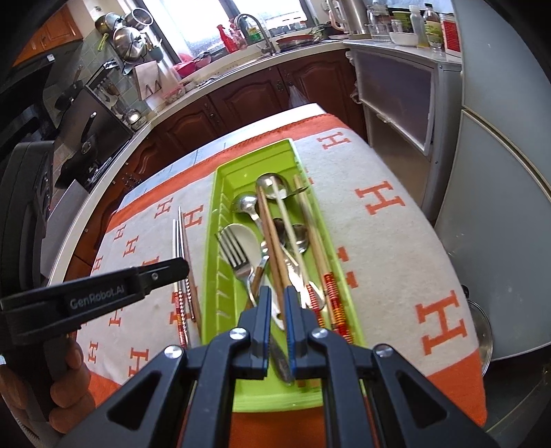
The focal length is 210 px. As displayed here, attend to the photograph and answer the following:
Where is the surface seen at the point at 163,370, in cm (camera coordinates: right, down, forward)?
(-3.9, 4.6, 5.4)

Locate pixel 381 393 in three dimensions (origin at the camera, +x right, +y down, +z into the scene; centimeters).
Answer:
(3.5, 5.2, 5.0)

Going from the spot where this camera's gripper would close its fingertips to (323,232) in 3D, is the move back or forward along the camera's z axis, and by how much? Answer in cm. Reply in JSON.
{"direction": "forward", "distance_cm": 4.1}

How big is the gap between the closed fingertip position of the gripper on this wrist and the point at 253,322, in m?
0.04

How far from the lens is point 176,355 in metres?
0.06

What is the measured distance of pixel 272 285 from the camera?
0.652 feet

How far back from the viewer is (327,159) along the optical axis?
28.9 cm

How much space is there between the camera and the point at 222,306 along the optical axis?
185 mm

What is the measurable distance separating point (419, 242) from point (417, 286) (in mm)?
47

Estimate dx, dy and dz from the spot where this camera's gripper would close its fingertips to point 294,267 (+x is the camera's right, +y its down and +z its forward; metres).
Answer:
(0.016, -0.009, 0.067)

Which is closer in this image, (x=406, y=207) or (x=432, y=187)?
(x=406, y=207)

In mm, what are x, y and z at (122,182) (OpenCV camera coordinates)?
(-616, -222, 654)

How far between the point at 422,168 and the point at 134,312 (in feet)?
2.92

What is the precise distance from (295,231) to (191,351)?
164mm

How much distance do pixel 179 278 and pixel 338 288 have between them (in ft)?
0.42

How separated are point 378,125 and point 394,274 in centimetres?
96.5

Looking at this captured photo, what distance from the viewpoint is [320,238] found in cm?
20.4

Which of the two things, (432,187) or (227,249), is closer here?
(227,249)

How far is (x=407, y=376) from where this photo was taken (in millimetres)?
50

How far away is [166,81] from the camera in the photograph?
3.263 ft

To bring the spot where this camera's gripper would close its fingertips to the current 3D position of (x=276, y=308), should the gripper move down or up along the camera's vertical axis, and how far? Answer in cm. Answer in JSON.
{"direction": "down", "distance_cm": 2.7}

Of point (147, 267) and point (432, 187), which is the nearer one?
point (147, 267)

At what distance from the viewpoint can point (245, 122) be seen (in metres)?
0.96

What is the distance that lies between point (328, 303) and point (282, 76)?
3.397 feet

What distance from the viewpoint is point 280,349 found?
0.528ft

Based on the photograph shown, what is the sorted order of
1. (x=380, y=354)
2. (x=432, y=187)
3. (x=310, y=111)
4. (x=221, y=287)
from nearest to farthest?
(x=380, y=354) < (x=221, y=287) < (x=310, y=111) < (x=432, y=187)

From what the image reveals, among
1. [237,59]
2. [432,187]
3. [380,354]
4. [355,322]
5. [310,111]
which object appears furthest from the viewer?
[237,59]
